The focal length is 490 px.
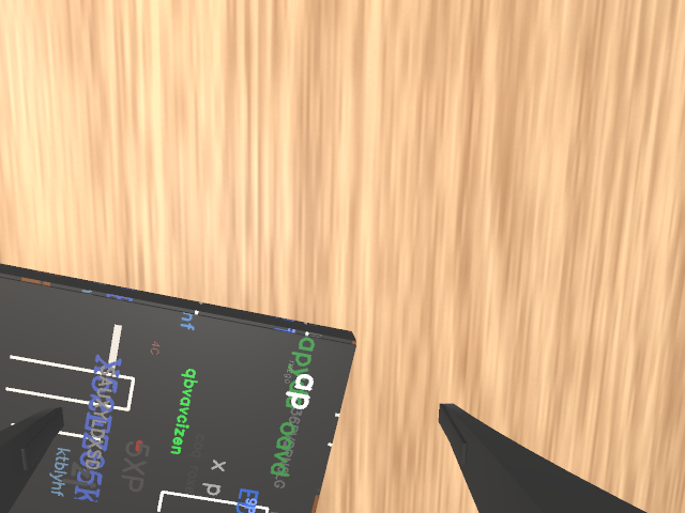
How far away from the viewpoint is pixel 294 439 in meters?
0.15

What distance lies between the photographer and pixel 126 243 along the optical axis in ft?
0.48

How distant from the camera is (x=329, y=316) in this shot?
0.16 meters

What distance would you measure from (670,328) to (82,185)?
0.638 ft

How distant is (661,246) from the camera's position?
170 mm

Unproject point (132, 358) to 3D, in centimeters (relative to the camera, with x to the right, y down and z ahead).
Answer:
(-6.2, 3.0, 14.1)

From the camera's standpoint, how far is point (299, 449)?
0.15 meters

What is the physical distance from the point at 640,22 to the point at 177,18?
13.7 centimetres

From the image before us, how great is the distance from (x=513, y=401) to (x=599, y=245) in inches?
2.30

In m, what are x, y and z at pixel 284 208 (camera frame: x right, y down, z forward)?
(-0.018, -0.015, 0.150)

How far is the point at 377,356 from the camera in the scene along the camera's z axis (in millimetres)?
163

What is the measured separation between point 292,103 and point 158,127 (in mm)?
40

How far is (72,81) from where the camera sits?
0.14 meters

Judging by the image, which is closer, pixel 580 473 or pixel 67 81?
pixel 67 81

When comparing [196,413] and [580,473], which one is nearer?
[196,413]

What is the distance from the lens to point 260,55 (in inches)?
5.59

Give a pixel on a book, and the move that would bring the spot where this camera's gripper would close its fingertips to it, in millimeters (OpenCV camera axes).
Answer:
(115, 376), offset (-44, -5, 15)
